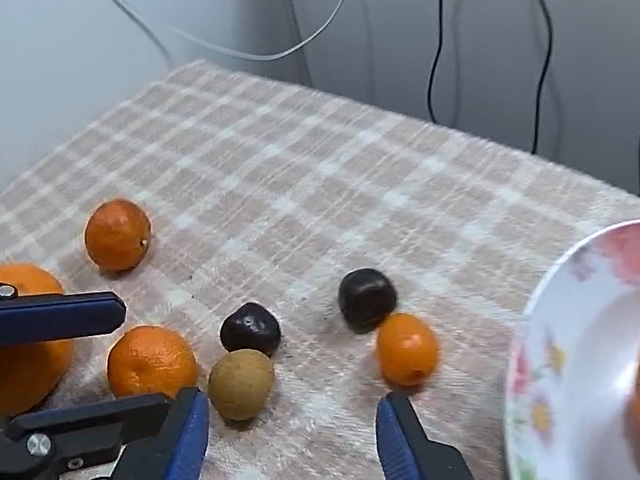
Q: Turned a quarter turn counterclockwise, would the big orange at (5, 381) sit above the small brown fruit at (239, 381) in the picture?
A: No
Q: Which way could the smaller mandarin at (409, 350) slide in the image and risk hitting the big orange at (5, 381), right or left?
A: Left
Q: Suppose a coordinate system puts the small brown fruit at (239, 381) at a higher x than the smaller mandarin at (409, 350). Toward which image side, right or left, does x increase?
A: Left
